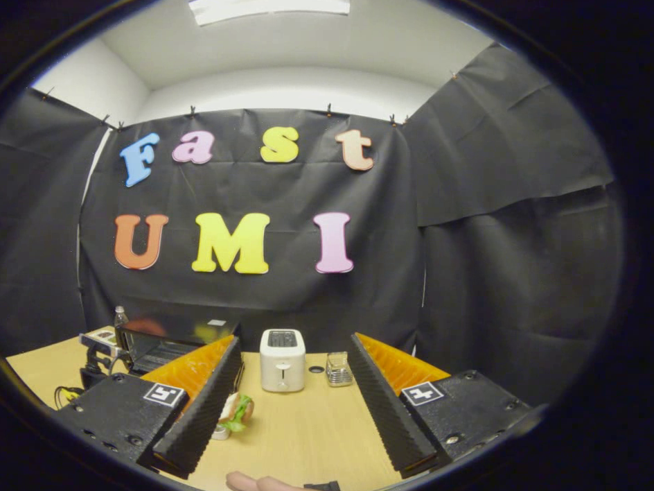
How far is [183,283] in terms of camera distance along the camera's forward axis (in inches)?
33.03

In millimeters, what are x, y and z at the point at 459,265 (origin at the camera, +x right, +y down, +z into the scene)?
(560, 86, 808)

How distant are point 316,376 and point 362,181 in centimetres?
99.2

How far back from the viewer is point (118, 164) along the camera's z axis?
0.792m

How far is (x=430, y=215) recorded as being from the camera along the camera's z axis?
99.9 centimetres

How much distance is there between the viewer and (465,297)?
753mm

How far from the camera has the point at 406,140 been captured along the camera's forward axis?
3.800 feet

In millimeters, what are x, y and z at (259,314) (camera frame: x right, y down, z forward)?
(-286, 344, 898)

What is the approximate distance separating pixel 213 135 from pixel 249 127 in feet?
0.681

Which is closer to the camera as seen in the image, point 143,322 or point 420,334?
point 143,322

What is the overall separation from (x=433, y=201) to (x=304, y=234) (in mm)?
649

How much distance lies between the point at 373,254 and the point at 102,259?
1.430 meters

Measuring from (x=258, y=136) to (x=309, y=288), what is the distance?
2.985 feet

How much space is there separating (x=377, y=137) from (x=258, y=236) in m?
0.926

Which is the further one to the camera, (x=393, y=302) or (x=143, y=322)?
(x=393, y=302)

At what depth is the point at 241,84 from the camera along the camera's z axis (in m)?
1.288

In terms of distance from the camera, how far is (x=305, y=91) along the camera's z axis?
1.332m

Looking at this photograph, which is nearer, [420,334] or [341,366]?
[341,366]

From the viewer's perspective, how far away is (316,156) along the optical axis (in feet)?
3.477

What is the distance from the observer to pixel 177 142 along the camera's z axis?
0.897m

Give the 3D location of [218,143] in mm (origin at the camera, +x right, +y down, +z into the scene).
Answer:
(-540, -622, 955)
